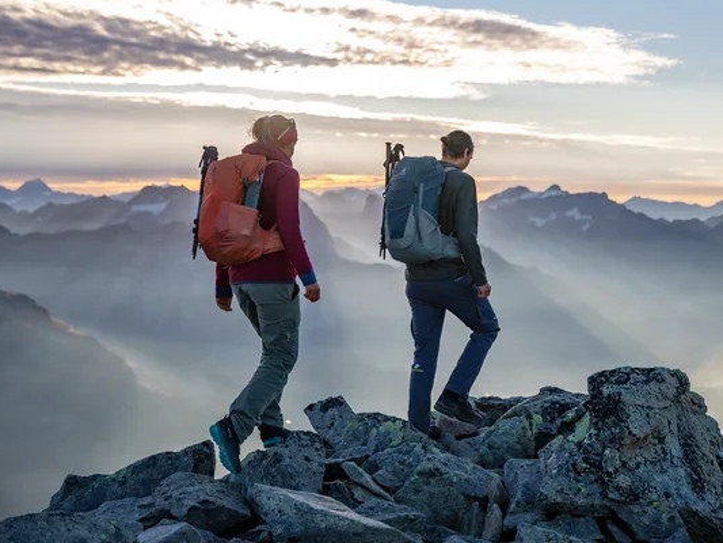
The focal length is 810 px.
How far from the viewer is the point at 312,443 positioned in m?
8.66

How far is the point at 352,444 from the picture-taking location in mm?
9975

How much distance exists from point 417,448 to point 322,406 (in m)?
2.29

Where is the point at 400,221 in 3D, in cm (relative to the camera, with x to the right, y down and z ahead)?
(46, -58, 940)

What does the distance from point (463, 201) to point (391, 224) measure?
0.88m

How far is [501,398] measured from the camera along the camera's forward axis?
12.8 m

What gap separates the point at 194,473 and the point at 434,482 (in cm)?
266

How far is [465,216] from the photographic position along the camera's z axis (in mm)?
9309

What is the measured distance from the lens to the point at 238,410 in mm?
8511

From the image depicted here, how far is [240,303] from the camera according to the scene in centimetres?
896

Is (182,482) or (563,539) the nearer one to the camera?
(563,539)

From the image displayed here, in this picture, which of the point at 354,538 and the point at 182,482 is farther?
the point at 182,482

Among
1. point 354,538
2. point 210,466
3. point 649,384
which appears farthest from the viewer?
point 210,466

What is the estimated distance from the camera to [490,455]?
31.0ft

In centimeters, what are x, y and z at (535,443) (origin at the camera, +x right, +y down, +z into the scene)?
(209, 206, 964)

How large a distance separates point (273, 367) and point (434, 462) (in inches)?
83.1

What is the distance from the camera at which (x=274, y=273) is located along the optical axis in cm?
851

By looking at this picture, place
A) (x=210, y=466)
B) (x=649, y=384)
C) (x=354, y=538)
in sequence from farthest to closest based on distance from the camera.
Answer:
1. (x=210, y=466)
2. (x=649, y=384)
3. (x=354, y=538)

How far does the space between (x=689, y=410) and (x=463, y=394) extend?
3361mm

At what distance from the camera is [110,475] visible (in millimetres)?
8851

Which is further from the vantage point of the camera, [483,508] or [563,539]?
[483,508]

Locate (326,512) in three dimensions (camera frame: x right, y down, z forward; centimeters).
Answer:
(-28, 189, 635)

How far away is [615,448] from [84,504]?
5399 millimetres
